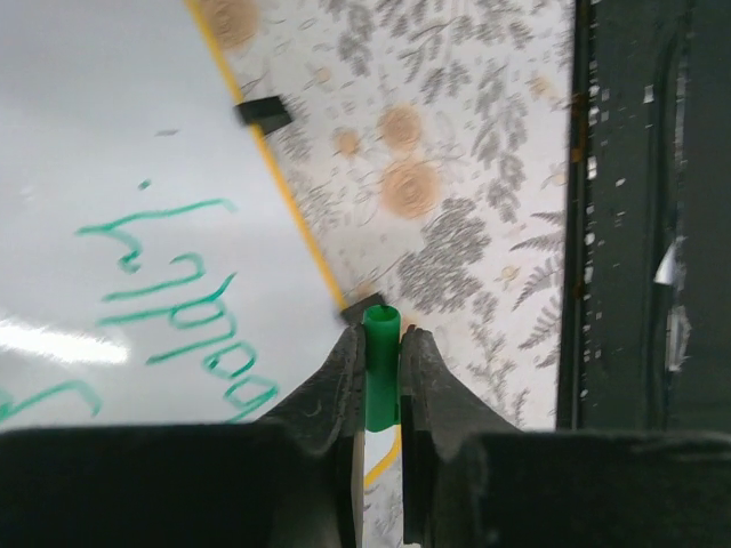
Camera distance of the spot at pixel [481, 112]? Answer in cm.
33.2 centimetres.

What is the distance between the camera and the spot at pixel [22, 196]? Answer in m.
0.240 metres.

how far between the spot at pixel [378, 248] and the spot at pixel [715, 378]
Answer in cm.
26.1 centimetres.

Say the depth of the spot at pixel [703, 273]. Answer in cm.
32.6 centimetres.

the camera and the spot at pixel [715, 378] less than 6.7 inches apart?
No.

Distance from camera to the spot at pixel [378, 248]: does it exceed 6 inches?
Yes.

